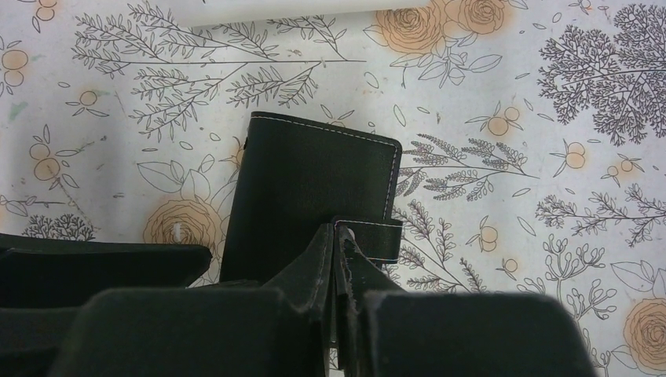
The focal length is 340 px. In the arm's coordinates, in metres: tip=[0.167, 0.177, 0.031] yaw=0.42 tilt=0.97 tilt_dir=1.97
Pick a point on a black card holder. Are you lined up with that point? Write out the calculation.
Black card holder: at (317, 174)
Where the gripper would land if it went straight down: (333, 232)
Gap right in the image ≈ -0.007 m
Gap up in the image ≈ 0.027 m
Image right, in the arm's axes = (cos(yaw), sin(yaw)) = (cos(0.42), sin(0.42)) = (0.913, 0.408)
Image up, in the arm's axes = (-sin(yaw), cos(yaw)) = (-0.408, 0.913)
Move = gap right · image right + gap up · image up = -0.007 · (0.913, 0.408) + 0.027 · (-0.408, 0.913) = (-0.017, 0.022) m
Goal = tip + move = (0.167, 0.177) + (-0.017, 0.022) = (0.150, 0.199) m
Distance to move = √((-0.017)² + 0.022²) = 0.028 m
Lined up (within 0.02 m)? 0.028 ≥ 0.02, so no
